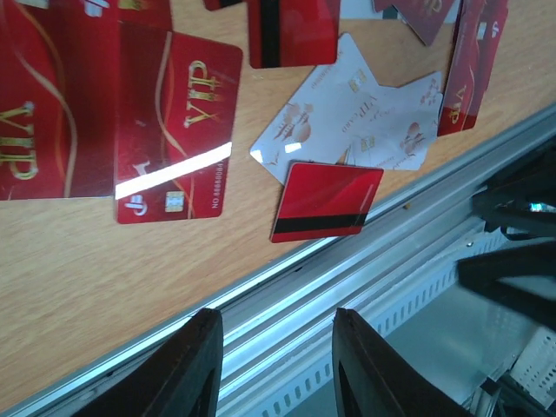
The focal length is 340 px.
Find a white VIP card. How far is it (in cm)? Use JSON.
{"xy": [340, 95], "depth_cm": 19.8}
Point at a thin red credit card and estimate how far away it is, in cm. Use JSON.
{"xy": [292, 32], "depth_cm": 16.6}
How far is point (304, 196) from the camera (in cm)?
21.2
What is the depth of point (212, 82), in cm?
15.5
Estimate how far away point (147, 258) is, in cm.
17.2
